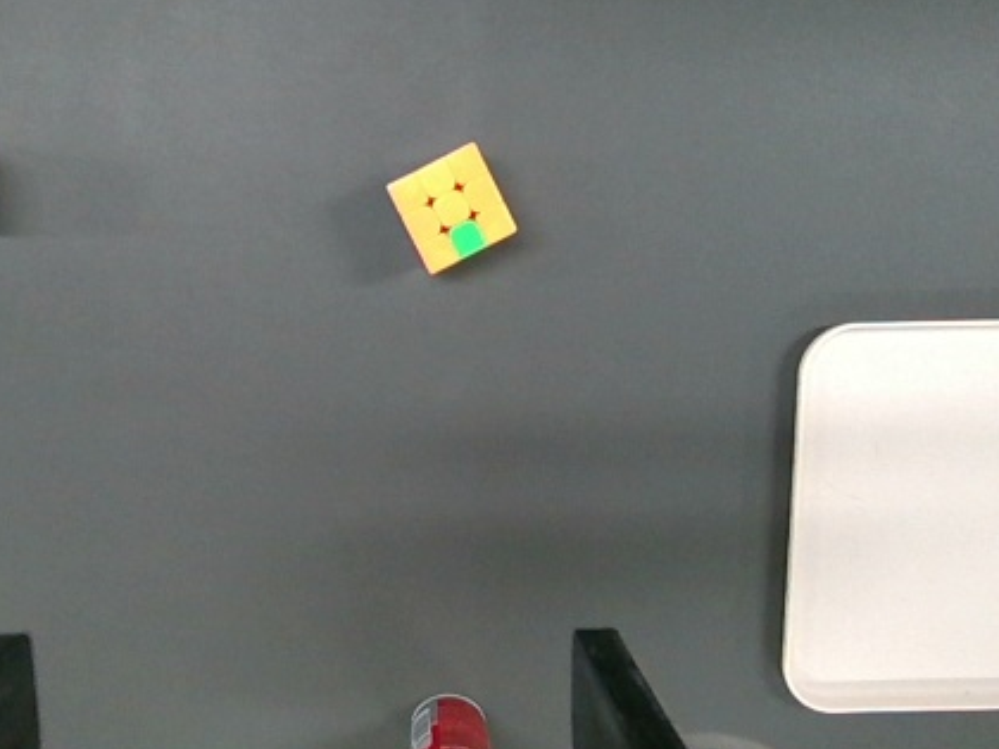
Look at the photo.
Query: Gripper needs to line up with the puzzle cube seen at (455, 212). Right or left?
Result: Right.
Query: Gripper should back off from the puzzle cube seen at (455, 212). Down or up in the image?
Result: Down.
